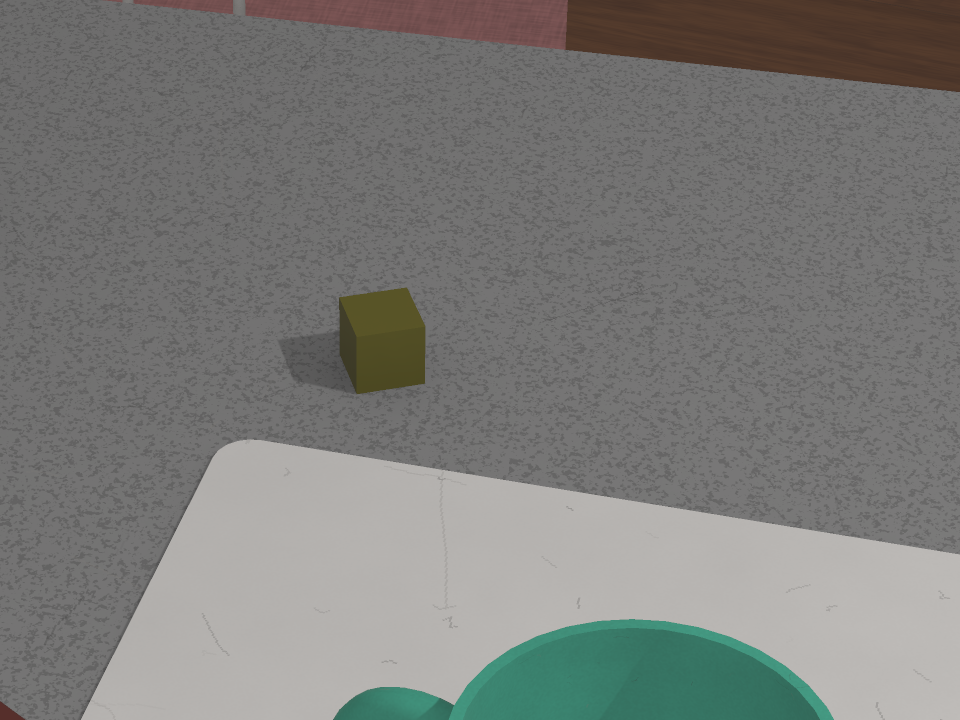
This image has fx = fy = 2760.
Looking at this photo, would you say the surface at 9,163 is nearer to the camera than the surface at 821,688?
nope
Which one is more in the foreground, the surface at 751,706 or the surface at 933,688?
The surface at 751,706 is in front.
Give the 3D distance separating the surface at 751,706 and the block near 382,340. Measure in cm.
It comes to 23.9 cm.
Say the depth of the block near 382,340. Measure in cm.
83.2 cm, roughly.
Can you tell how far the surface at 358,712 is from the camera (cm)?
62.8 cm.
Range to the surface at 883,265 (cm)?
The camera is 90.5 cm from the surface at 883,265.
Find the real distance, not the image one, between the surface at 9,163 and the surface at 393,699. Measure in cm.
They're about 37.7 cm apart.
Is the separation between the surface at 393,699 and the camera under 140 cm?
yep
